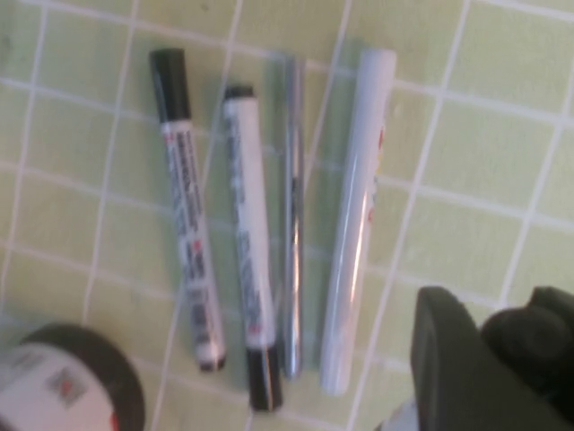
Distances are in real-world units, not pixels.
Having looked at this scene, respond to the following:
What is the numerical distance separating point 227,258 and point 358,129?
0.288 ft

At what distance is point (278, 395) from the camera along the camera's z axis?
0.257 meters

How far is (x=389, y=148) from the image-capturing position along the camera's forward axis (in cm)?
23.8

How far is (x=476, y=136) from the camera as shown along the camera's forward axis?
9.04 inches

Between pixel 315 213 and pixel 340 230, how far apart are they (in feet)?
0.055

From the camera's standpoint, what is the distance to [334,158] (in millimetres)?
243

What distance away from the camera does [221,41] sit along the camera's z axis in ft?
0.809

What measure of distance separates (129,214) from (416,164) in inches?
5.48

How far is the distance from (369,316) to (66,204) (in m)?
0.160

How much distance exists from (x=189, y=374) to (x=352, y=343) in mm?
87

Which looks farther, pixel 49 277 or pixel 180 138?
pixel 49 277

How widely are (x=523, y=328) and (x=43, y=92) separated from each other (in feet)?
0.805

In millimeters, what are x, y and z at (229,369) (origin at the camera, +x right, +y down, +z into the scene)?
(-25, 74, 270)

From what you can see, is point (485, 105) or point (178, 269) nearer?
point (485, 105)

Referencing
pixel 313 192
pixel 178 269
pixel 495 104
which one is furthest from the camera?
pixel 178 269

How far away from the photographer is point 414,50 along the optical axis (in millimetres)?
230

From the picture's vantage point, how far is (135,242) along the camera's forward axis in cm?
27.0

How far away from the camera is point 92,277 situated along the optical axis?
0.913ft

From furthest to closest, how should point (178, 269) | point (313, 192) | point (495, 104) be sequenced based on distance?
1. point (178, 269)
2. point (313, 192)
3. point (495, 104)

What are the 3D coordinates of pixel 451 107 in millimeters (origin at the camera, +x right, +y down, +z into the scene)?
(72, -48, 230)

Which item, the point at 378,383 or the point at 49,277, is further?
the point at 49,277

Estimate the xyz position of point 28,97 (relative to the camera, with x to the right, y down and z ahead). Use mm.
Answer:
(-125, -62, 271)

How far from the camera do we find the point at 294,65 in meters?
0.236
